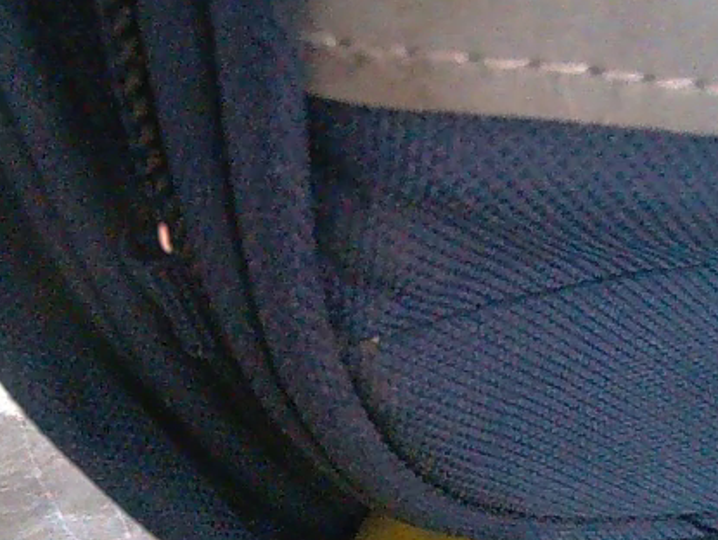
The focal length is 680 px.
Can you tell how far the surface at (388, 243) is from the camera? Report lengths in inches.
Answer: 2.5 inches
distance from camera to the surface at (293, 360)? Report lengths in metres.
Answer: 0.066 metres
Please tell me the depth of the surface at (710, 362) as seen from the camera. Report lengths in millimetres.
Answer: 78 millimetres
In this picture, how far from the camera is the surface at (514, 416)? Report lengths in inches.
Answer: 2.9 inches
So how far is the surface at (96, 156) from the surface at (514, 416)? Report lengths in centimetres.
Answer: 5.1 centimetres
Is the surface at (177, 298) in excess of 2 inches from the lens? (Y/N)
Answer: Y
